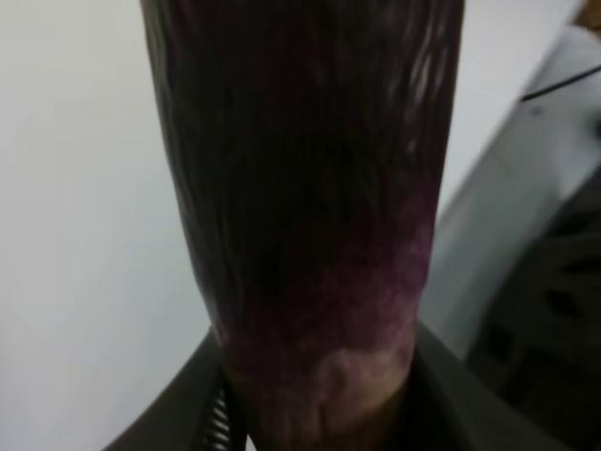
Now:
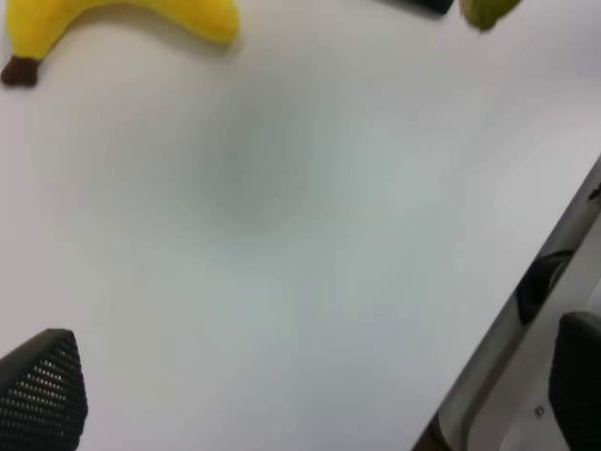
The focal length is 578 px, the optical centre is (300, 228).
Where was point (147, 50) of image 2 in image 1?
out of view
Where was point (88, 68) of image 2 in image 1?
out of view
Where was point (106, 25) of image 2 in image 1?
out of view
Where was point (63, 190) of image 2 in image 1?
out of view
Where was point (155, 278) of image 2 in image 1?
out of view
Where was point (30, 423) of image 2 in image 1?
on the gripper
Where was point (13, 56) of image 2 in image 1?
out of view
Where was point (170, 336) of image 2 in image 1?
out of view
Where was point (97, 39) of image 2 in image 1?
out of view
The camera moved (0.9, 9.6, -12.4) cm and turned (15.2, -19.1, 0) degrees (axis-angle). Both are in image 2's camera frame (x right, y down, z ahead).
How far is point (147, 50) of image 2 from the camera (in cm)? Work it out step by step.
Match in image 1: out of view, so can't triangulate
Depth by eye ≈ 44.3 cm
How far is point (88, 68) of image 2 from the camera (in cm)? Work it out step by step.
Match in image 1: out of view, so can't triangulate
Depth by eye ≈ 44.3 cm
